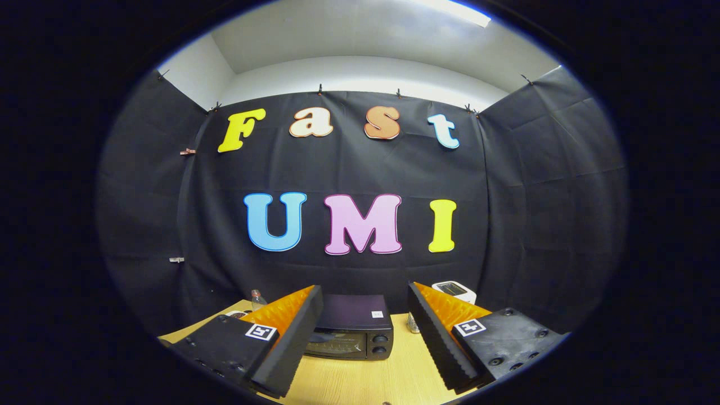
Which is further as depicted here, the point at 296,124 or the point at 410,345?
the point at 296,124

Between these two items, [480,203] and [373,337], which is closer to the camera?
[373,337]

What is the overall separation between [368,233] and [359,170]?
0.353m

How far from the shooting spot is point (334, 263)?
0.802m

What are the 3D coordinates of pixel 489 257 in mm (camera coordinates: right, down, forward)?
(747, 330, 888)

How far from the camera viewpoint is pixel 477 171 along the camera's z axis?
0.986 m

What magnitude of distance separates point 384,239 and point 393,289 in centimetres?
29.0

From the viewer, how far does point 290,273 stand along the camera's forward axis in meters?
0.775

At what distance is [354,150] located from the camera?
90.4 centimetres

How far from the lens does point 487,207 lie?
0.951 metres

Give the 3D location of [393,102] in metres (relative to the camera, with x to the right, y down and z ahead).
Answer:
(0.188, -0.816, 1.018)

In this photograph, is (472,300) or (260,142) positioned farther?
(260,142)

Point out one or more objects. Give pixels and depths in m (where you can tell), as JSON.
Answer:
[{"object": "small jar", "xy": [413, 323]}, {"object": "small clear bottle", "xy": [257, 298]}, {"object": "light wooden table", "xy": [394, 374]}, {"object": "dark toaster oven", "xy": [353, 333], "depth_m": 0.337}]

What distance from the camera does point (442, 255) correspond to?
2.844ft

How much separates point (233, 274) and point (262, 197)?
49.8 centimetres

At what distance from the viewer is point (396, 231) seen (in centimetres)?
85.9

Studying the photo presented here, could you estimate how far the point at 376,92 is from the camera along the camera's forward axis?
101.0 centimetres

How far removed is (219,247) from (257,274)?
272mm
